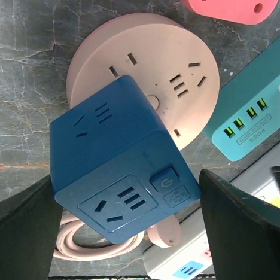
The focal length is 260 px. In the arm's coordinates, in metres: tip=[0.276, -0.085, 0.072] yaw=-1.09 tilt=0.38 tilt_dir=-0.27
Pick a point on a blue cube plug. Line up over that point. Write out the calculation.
Blue cube plug: pixel (122, 162)
Spot straight below the gripper: (131, 176)
Offset right in the picture ≈ -0.010 m
Offset up in the picture ≈ 0.031 m
Picture right, in the arm's axes = (cos(yaw), sin(yaw)) = (cos(-1.09), sin(-1.09)) = (0.462, -0.887)
Picture up, in the arm's axes = (-sin(yaw), cos(yaw)) = (0.887, 0.462)
Move = offset right × picture right + offset up × picture up = -0.010 × (0.462, -0.887) + 0.031 × (0.887, 0.462) = (0.023, 0.023) m
New position = tip + move = (0.276, -0.085) + (0.023, 0.023) = (0.299, -0.062) m
Length of the move = √(0.023² + 0.023²) = 0.033 m
Lined up to begin with (within 0.02 m)? 0.033 ≥ 0.02, so no
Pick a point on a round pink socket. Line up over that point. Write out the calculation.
Round pink socket: pixel (157, 66)
Spot straight below the gripper: (131, 176)
Offset right in the picture ≈ 0.025 m
Offset up in the picture ≈ 0.051 m
Picture right, in the arm's axes = (cos(yaw), sin(yaw)) = (cos(-1.09), sin(-1.09)) = (0.462, -0.887)
Picture up, in the arm's axes = (-sin(yaw), cos(yaw)) = (0.887, 0.462)
Move = offset right × picture right + offset up × picture up = 0.025 × (0.462, -0.887) + 0.051 × (0.887, 0.462) = (0.057, 0.001) m
New position = tip + move = (0.276, -0.085) + (0.057, 0.001) = (0.333, -0.084) m
Length of the move = √(0.057² + 0.001²) = 0.057 m
Lined up to begin with (within 0.02 m)? 0.057 ≥ 0.02, so no
